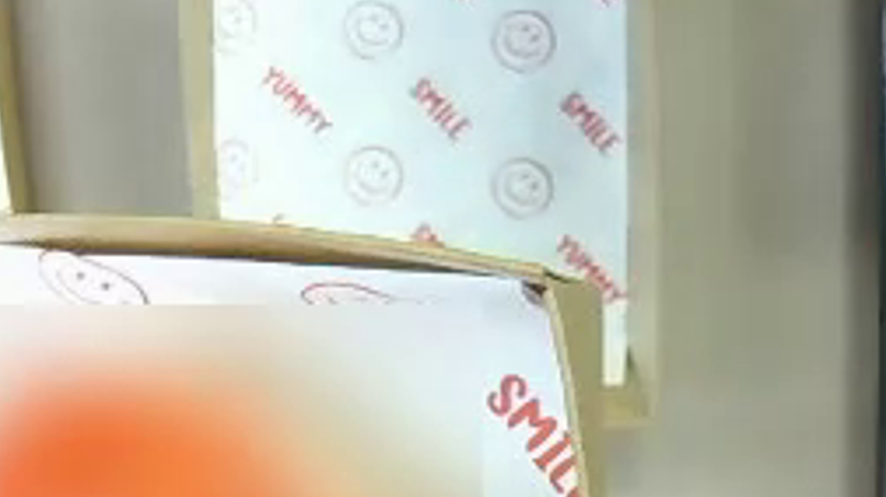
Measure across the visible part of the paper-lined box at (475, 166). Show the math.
True size: about 14.1 cm
Edge pixels: (194, 166), (649, 166)
Apparent size = 649 - 194 = 455 px
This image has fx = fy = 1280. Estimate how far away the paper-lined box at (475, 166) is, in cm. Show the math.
Depth = focal length * true size / apparent size = 1280 * 14.1 / 455 = 39.7 cm
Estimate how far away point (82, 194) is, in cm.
38.6
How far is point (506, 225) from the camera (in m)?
0.379
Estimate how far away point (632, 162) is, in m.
0.369
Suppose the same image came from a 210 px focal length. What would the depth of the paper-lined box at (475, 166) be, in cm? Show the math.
Depth = focal length * true size / apparent size = 210 * 14.1 / 455 = 6.5 cm
